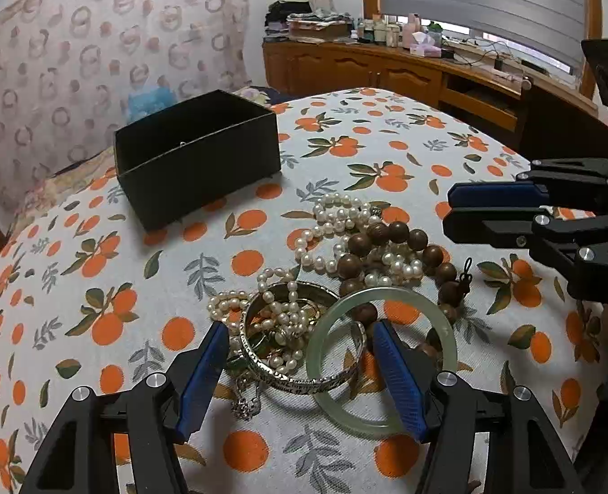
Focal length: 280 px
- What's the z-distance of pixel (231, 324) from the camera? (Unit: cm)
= 13.9
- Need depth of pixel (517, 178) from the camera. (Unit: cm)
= 11.7
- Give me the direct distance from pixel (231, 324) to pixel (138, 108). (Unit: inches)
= 80.4
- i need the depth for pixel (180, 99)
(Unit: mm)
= 1690
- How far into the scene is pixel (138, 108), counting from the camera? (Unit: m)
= 1.511
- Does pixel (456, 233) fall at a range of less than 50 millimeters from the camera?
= no
